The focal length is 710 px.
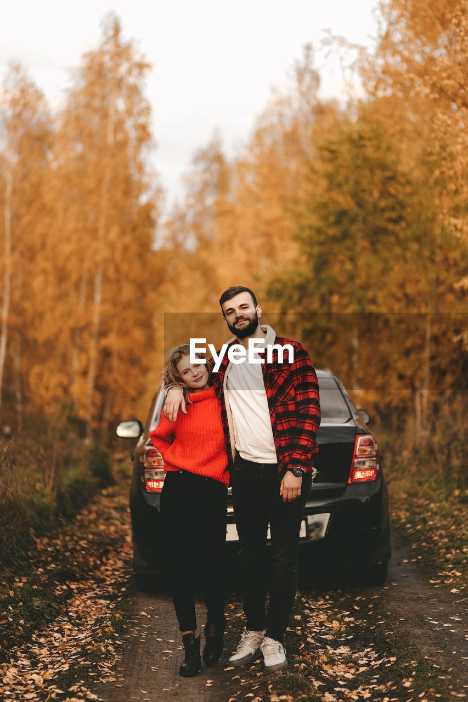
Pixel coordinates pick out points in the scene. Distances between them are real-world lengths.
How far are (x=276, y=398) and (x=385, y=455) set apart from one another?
9860 mm

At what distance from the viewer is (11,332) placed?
100 feet

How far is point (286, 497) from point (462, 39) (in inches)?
267

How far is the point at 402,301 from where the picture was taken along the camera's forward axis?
17453 mm

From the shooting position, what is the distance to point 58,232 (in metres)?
26.5

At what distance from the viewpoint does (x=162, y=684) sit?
4027mm

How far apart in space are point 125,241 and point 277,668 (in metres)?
23.3

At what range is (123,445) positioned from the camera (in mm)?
20734

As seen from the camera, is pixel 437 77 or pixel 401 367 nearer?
pixel 437 77

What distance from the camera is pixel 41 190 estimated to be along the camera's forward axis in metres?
28.2

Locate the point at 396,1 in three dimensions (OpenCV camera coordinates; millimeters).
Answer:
(2365, -5085, 10398)

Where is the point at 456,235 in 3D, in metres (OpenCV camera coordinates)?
(2.85, -1.48, 9.17)

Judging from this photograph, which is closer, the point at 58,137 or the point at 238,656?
the point at 238,656

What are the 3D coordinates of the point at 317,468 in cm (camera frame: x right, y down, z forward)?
(61, 86, 522)

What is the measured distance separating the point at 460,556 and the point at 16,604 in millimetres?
3845

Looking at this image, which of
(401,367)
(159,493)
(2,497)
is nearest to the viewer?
(159,493)

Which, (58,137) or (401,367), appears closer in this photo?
(401,367)

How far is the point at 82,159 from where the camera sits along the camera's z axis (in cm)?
2638

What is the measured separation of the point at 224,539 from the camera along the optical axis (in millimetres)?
4062

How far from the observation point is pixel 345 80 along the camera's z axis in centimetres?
1320

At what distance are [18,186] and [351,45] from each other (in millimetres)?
20490

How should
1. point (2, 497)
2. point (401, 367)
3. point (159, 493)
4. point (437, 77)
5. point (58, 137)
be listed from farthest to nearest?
point (58, 137) → point (401, 367) → point (437, 77) → point (2, 497) → point (159, 493)

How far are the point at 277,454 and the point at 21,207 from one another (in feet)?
90.6
